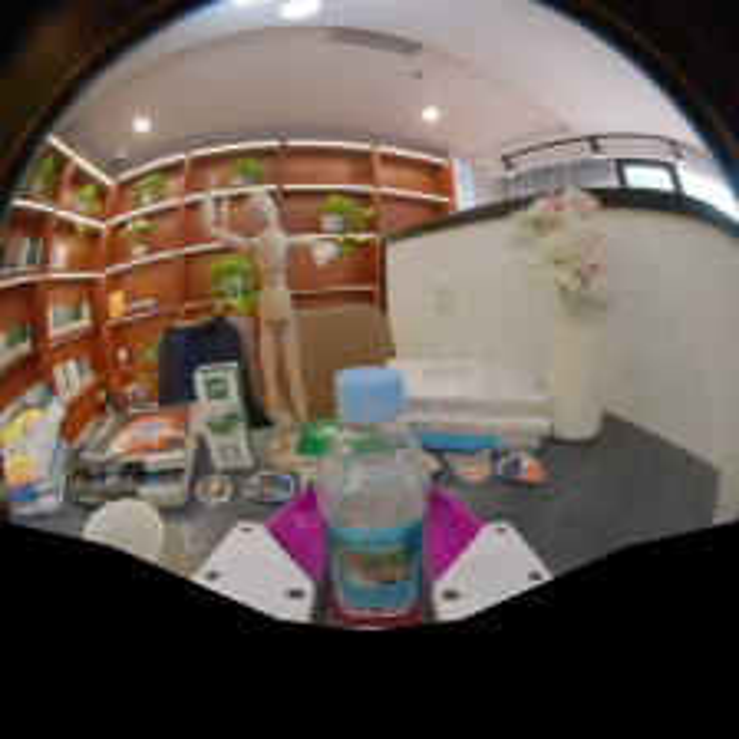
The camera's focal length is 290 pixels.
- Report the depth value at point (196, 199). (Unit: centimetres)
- approx. 160.7 cm
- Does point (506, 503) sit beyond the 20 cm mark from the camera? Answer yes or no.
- yes
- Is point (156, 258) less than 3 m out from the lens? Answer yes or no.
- yes
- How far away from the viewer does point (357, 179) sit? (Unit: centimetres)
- approx. 215.7 cm
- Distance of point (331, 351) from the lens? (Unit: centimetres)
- approx. 93.8 cm
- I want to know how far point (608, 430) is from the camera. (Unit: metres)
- approx. 0.346 m
